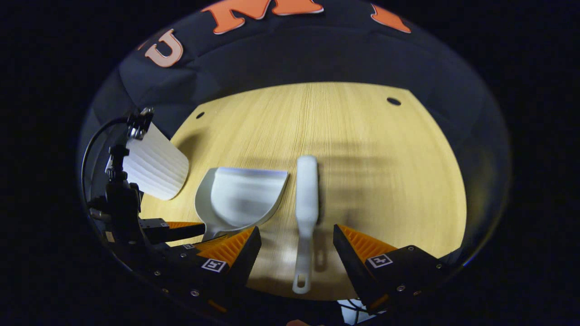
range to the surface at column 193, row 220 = 284 millimetres
